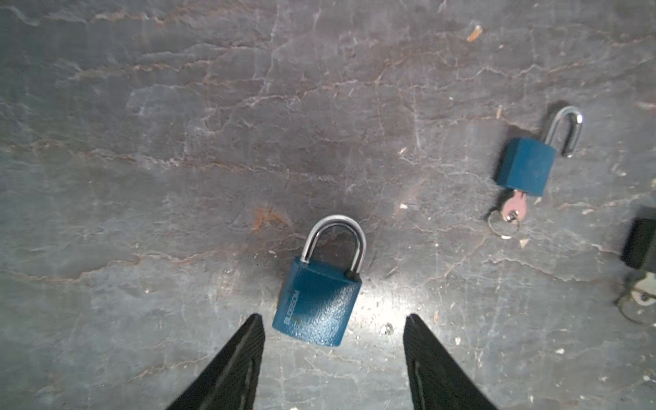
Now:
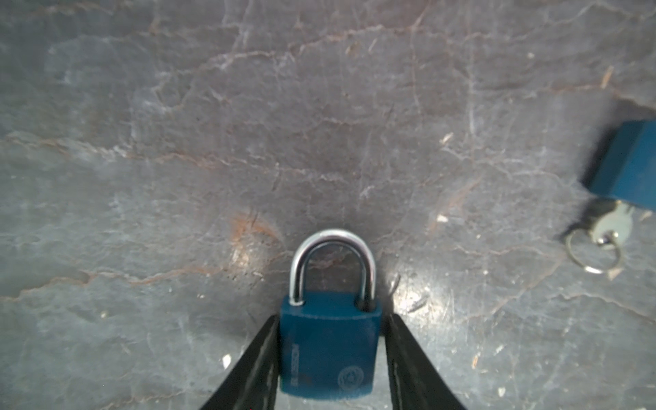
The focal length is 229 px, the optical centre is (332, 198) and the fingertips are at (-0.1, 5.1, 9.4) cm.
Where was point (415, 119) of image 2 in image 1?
[381, 138]
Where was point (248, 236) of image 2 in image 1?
[265, 223]
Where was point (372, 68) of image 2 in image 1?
[352, 106]
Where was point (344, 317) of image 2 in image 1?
[336, 278]
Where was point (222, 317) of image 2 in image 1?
[243, 288]
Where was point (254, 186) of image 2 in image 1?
[271, 185]
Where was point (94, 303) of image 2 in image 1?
[141, 281]
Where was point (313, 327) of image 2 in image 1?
[314, 279]
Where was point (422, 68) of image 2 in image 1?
[384, 106]
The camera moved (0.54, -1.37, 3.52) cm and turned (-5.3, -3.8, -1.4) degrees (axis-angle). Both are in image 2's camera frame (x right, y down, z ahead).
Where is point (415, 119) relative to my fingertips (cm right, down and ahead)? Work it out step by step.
Match in image 1: (381, 138)
Lens distortion: small
With the camera's turn undone = (381, 138) rotated by (5.3, 3.8, 1.4) degrees = (401, 115)
Shift in x = 401 - 415 = -14 px
Pixels from centre = 401 - 332 = 69 px
Depth = (focal length × move right - pixels from centre × move ahead) / shift = (229 × 0.54 - 69 × 3.52) / (-14) = (123.66 - 242.88) / (-14) = -119.22 / (-14) = 8.5 cm
Right of the camera ≈ 3.1 cm
Down from the camera ≈ -2.7 cm
Offset = (right, down, depth) - fingertips = (3.1, -2.7, 8.5) - (-0.1, 5.1, 9.4) = (3.2, -7.8, -0.9) cm
Between the fingers? no
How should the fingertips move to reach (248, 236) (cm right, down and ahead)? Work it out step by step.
Match in image 1: (265, 223)
Lens distortion: small
With the camera's turn undone = (265, 223) rotated by (5.3, 3.8, 1.4) degrees = (281, 200)
Shift in y = 200 - 236 = -36 px
Pixels from centre = 200 - 198 = 2 px
Depth = (focal length × move down - pixels from centre × move ahead) / shift = (229 × (-1.37) - 2 × 3.52) / (-36) = (-313.73 - 7.04) / (-36) = -320.77 / (-36) = 8.9 cm
Right of the camera = (x - centre x) × depth / focal length = (248 - 332) × 8.9 / 229 = -3.3 cm
Down from the camera = (y - centre y) × depth / focal length = (236 - 198) × 8.9 / 229 = 1.5 cm
Offset = (right, down, depth) - fingertips = (-3.3, 1.5, 8.9) - (-0.1, 5.1, 9.4) = (-3.2, -3.6, -0.5) cm
Between the fingers? no
